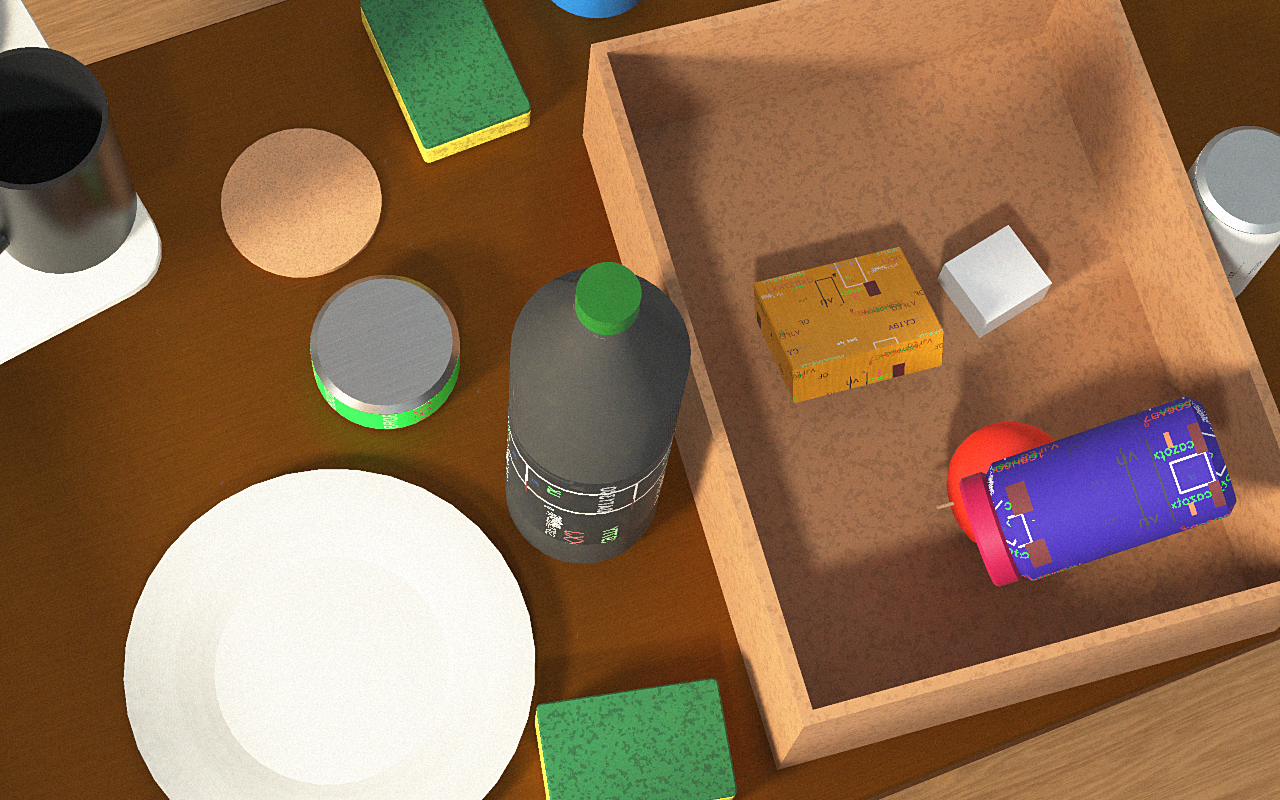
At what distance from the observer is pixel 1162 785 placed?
202.6 centimetres

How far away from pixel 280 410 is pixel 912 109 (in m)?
0.425

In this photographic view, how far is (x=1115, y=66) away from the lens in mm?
1433

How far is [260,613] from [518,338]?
28.5cm

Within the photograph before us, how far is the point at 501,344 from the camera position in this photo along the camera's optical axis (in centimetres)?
145.8

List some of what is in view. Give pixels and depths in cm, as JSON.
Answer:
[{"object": "can", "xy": [385, 351], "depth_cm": 141.5}, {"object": "coaster", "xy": [301, 202], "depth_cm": 147.5}]

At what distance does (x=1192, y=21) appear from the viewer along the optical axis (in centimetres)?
155.5

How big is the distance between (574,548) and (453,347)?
136 mm

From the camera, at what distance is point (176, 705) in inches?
53.79

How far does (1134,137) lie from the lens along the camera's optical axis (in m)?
1.432

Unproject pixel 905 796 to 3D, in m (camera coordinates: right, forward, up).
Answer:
(0.214, 2.010, -0.320)

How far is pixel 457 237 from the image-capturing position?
1.478 meters

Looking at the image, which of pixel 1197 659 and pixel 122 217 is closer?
pixel 122 217

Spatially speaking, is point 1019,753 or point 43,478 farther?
point 1019,753

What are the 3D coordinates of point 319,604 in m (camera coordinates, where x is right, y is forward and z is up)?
(-0.180, 1.397, -0.115)

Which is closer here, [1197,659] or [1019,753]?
[1197,659]

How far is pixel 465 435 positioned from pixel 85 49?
897 millimetres

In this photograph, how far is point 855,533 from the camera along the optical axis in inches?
56.31
